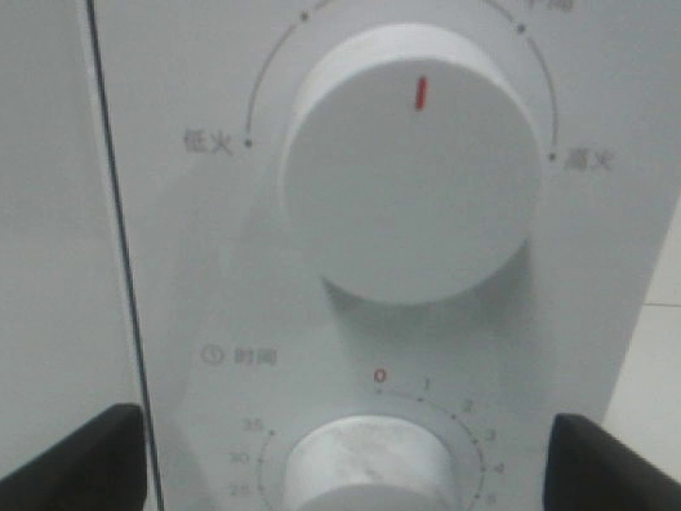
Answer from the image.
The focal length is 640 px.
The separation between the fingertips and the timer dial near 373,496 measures 0.8cm.
